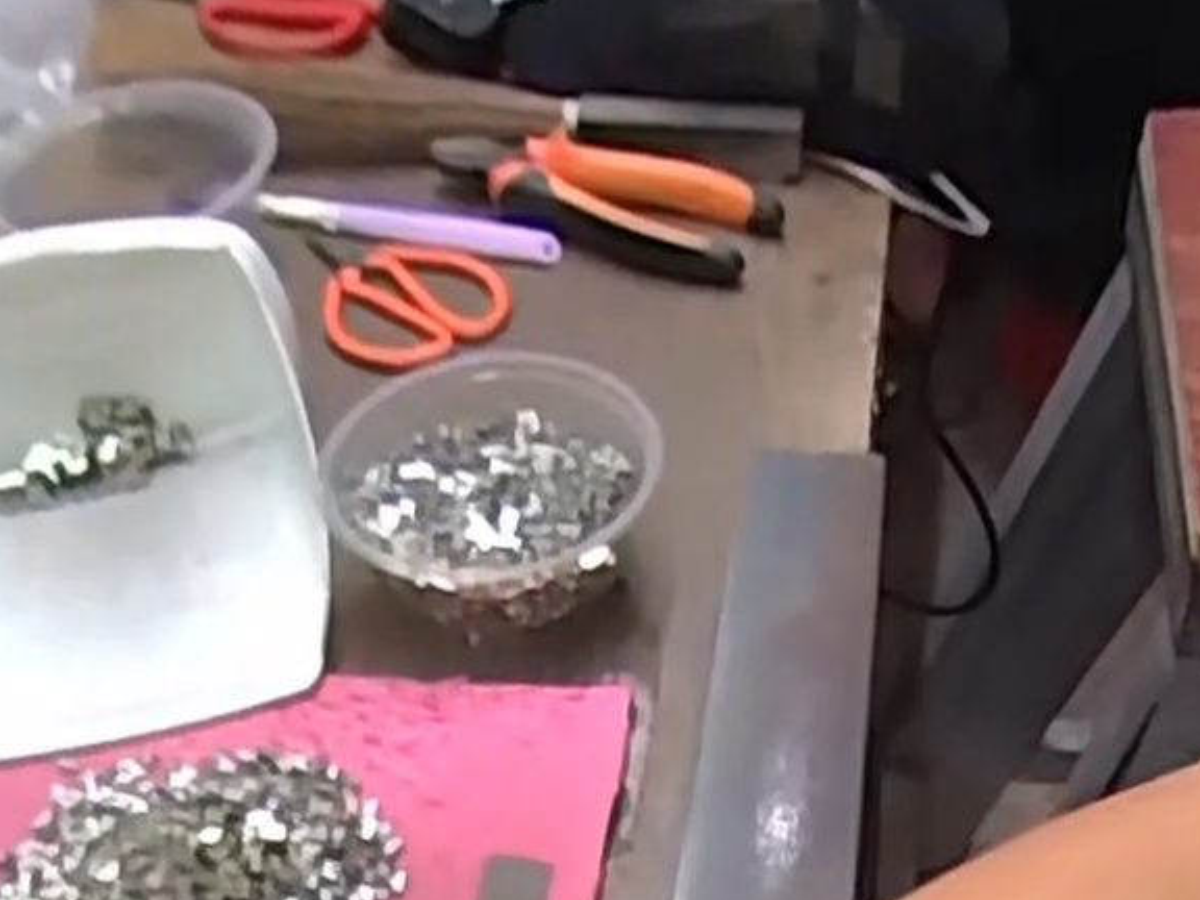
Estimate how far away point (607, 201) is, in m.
0.677
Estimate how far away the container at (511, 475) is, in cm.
54.0
